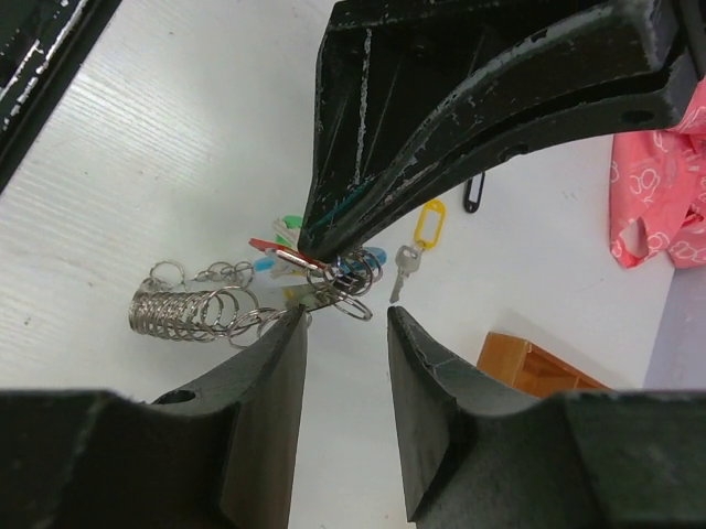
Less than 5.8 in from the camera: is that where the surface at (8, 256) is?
no

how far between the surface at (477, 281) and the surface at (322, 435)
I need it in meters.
Looks like 0.207 m.

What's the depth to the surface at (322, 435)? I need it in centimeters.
Looks like 35.1 cm.

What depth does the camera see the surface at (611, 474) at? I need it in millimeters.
30 mm.

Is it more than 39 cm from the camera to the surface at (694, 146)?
yes

